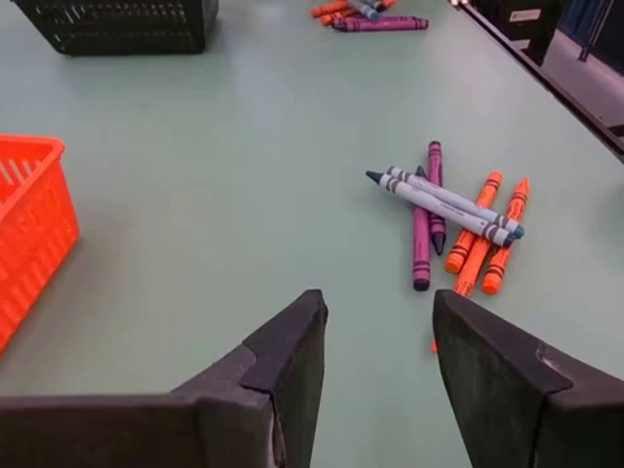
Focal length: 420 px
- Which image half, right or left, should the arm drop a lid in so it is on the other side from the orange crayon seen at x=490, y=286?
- left
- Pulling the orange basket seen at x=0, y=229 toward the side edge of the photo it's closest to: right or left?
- left
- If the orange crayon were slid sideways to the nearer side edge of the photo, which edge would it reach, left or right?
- right
